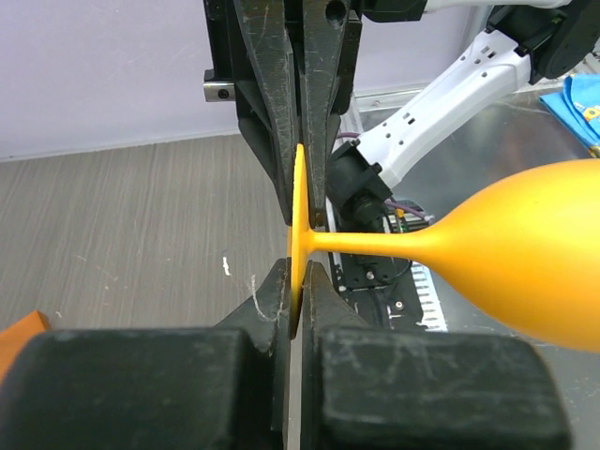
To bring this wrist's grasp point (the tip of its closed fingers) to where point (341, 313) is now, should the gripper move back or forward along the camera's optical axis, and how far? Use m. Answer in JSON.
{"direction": "back", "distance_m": 0.060}

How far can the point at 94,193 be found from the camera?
64.0 cm

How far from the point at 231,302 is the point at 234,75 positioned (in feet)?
1.27

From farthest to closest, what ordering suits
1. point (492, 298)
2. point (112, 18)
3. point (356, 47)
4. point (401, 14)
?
point (112, 18), point (401, 14), point (356, 47), point (492, 298)

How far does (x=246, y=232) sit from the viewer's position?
57.0 centimetres

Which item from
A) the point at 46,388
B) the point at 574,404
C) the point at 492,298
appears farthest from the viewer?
the point at 574,404

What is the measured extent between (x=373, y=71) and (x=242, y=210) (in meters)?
0.37

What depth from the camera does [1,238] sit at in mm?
602

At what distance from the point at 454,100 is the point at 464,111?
1.7cm

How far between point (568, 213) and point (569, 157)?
1.998 feet

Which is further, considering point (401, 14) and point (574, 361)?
point (574, 361)

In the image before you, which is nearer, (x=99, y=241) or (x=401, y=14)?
(x=401, y=14)

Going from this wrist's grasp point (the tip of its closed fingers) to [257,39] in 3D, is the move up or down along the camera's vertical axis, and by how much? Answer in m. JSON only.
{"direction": "up", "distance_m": 0.087}

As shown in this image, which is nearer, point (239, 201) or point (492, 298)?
point (492, 298)

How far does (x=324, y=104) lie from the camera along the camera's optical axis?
0.14 m

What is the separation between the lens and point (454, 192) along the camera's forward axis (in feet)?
1.90

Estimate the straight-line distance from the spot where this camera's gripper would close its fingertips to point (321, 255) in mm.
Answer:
390

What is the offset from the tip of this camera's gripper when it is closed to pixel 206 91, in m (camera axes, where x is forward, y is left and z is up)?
(0.039, 0.046, 0.087)

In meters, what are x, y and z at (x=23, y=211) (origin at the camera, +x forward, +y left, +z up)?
(0.631, 0.481, 0.027)

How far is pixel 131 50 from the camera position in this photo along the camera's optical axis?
1.998 feet

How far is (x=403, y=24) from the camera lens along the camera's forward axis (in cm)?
62.1

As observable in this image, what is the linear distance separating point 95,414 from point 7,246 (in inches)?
28.65

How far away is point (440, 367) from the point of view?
3.3 cm

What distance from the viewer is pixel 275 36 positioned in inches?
5.38

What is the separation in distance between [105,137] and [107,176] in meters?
0.12

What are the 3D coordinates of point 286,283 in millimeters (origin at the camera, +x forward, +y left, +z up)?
(114, 4, -18)

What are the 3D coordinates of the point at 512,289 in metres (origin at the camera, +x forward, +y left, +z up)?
(0.133, -0.077, -0.023)
